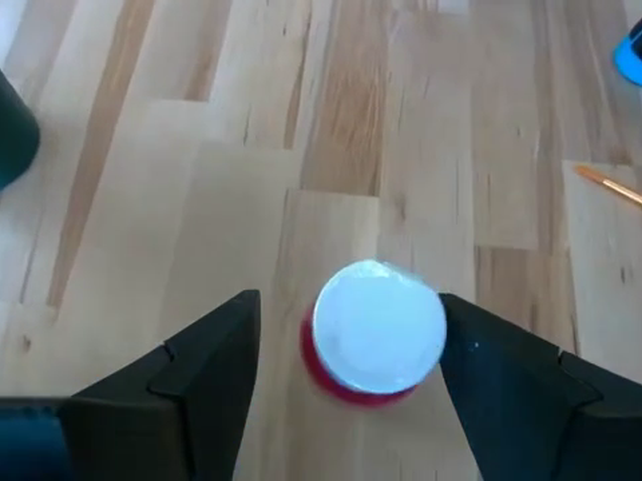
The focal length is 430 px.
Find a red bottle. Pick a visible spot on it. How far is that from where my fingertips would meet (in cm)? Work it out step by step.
Where the fingertips would meet: pixel (350, 319), depth ≈ 11.0 cm
Red bottle: pixel (373, 333), depth ≈ 8.7 cm
Forward = object depth - fingertip depth = 8.7 - 11.0 = -2.3 cm
Right of the fingertips ≈ 0.3 cm
Down from the fingertips ≈ -0.1 cm
Straight-line distance = √(forward² + right² + down²) = √((-2.3)² + 0.3² + (-0.1)²) = 2.3 cm
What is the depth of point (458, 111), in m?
0.222
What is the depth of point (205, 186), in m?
0.207
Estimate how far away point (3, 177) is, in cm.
20.2
